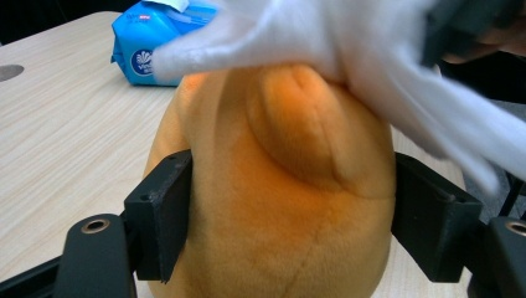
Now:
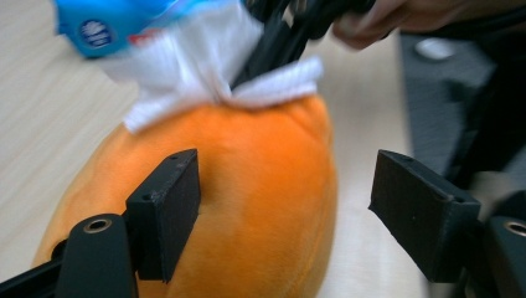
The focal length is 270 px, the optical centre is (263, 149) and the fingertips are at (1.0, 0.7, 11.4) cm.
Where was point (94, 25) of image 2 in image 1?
[146, 54]
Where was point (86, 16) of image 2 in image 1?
[139, 46]
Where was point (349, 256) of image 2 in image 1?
out of view
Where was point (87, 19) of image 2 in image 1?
[140, 49]
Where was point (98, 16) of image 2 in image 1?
[149, 47]
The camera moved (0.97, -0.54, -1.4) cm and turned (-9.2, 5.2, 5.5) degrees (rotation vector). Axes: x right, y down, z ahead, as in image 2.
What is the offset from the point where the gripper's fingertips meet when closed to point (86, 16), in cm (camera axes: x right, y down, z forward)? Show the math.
Same point in image 1: (139, 46)
Lens distortion: small, but the point shifts too little to triangulate reliably
Estimated depth: about 25.8 cm
Right of the camera: about -17.1 cm
Down from the camera: about -12.8 cm
From the fingertips = (right, down, depth) - fingertips = (-17.1, -12.8, 25.8) - (1.0, 0.7, 11.4) = (-18.1, -13.5, 14.4) cm
Is that point where the fingertips would close? no
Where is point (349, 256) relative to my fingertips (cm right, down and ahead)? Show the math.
Same point in image 1: out of view, so can't triangulate
Estimated depth: about 17.3 cm
Right of the camera = (x - centre x) * depth / focal length = (349 - 263) * 17.3 / 270 = 5.5 cm
Down from the camera = (y - centre y) * depth / focal length = (256 - 149) * 17.3 / 270 = 6.9 cm
From the fingertips = (right, down, depth) - fingertips = (5.5, 6.9, 17.3) - (1.0, 0.7, 11.4) = (4.5, 6.2, 5.9) cm
Is that point where the fingertips would close? no
